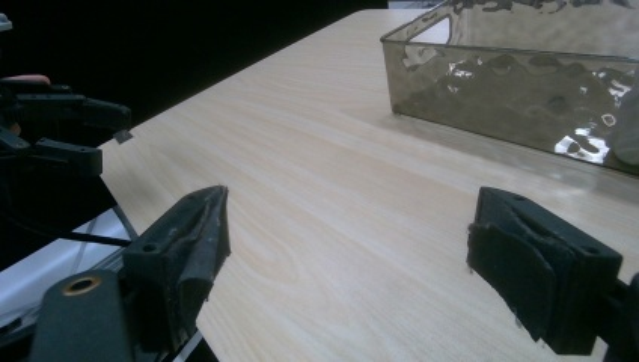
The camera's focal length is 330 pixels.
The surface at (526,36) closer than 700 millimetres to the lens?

Yes.

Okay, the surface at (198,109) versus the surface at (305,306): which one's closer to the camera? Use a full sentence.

Of the surface at (198,109) and the surface at (305,306), the lower depth value goes to the surface at (305,306).

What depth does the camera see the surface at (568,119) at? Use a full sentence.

The distance from the camera to the surface at (568,119) is 213 millimetres.

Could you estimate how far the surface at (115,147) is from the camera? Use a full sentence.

The surface at (115,147) has a depth from the camera of 449 millimetres.

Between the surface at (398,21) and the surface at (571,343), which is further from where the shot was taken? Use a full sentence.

Of the pair the surface at (571,343) and the surface at (398,21), the one farther out is the surface at (398,21).

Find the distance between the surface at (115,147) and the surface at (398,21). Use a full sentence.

The Euclidean distance from the surface at (115,147) to the surface at (398,21) measures 496 millimetres.

